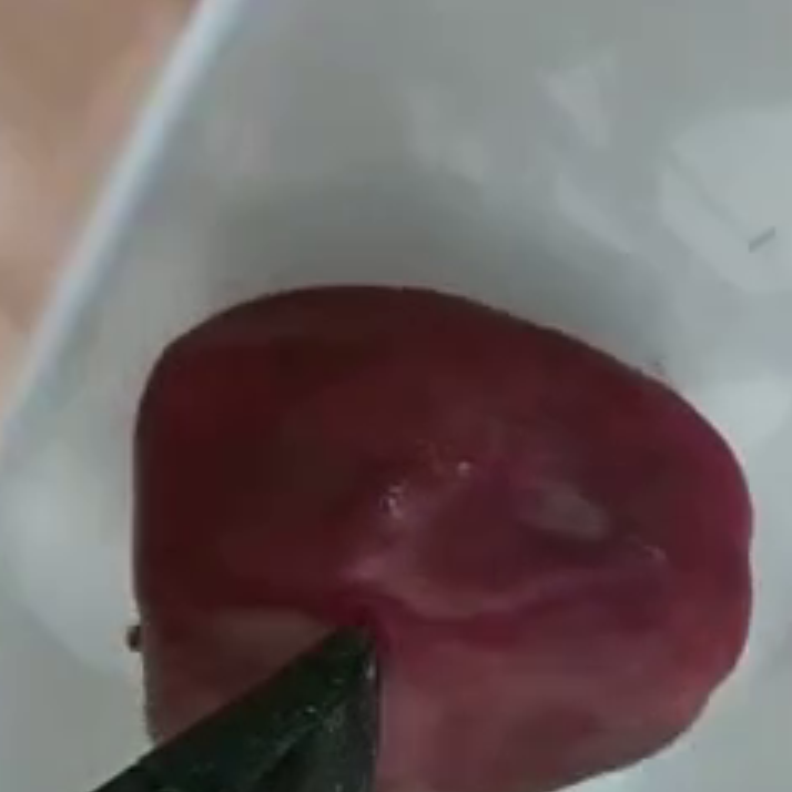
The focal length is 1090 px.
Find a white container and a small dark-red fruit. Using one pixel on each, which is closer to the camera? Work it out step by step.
White container: at (570, 178), depth ≈ 14.8 cm
Small dark-red fruit: at (440, 540), depth ≈ 11.8 cm
Depths: 11.8 < 14.8
Answer: small dark-red fruit
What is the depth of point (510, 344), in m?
0.125
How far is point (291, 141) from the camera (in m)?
0.150
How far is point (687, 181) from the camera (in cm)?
14.9
